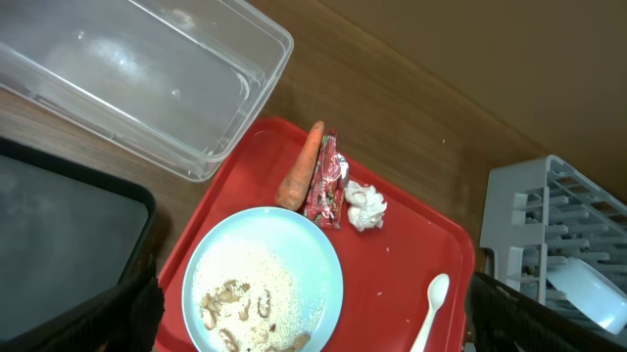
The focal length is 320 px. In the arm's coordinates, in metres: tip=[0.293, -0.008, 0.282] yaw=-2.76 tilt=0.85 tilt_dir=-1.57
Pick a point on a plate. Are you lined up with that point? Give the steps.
Plate: pixel (270, 226)
Going straight down, the gripper lands at: (210, 283)
Error right in the image ≈ 0.063 m
Error up in the image ≈ 0.066 m
Image right, in the arm's axes = (cos(yaw), sin(yaw)) = (cos(-2.76), sin(-2.76)) = (-0.928, -0.372)
Image up, in the arm's axes = (-sin(yaw), cos(yaw)) = (0.372, -0.928)
Move = error right · image right + error up · image up = 0.063 · (-0.928, -0.372) + 0.066 · (0.372, -0.928) = (-0.034, -0.085) m
Goal = tip + move = (0.293, -0.008) + (-0.034, -0.085) = (0.259, -0.093) m
Length of the move = √((-0.034)² + (-0.085)²) = 0.092 m
Lined up (within 0.02 m)? 0.092 ≥ 0.02, so no
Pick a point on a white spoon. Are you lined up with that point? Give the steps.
White spoon: pixel (438, 286)
Going straight down, the gripper lands at: (210, 283)
Error right in the image ≈ 0.317 m
Error up in the image ≈ -0.004 m
Image right, in the arm's axes = (cos(yaw), sin(yaw)) = (cos(-2.76), sin(-2.76)) = (-0.928, -0.372)
Image up, in the arm's axes = (-sin(yaw), cos(yaw)) = (0.372, -0.928)
Move = error right · image right + error up · image up = 0.317 · (-0.928, -0.372) + (-0.004) · (0.372, -0.928) = (-0.296, -0.114) m
Goal = tip + move = (0.293, -0.008) + (-0.296, -0.114) = (-0.003, -0.122) m
Length of the move = √((-0.296)² + (-0.114)²) = 0.317 m
Lined up (within 0.02 m)? 0.317 ≥ 0.02, so no
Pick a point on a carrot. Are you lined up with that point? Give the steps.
Carrot: pixel (292, 191)
Going straight down, the gripper lands at: (210, 283)
Error right in the image ≈ 0.081 m
Error up in the image ≈ 0.106 m
Image right, in the arm's axes = (cos(yaw), sin(yaw)) = (cos(-2.76), sin(-2.76)) = (-0.928, -0.372)
Image up, in the arm's axes = (-sin(yaw), cos(yaw)) = (0.372, -0.928)
Move = error right · image right + error up · image up = 0.081 · (-0.928, -0.372) + 0.106 · (0.372, -0.928) = (-0.036, -0.129) m
Goal = tip + move = (0.293, -0.008) + (-0.036, -0.129) = (0.257, -0.137) m
Length of the move = √((-0.036)² + (-0.129)²) = 0.134 m
Lined up (within 0.02 m)? 0.134 ≥ 0.02, so no
